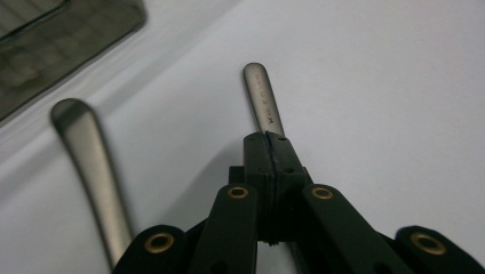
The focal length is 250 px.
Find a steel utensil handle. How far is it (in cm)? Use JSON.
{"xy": [262, 95], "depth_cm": 13.1}
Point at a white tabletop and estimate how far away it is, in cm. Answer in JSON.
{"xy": [372, 86], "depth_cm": 14.0}
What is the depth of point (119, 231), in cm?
9.9
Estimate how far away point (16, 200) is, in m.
0.105
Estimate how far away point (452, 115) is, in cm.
13.6
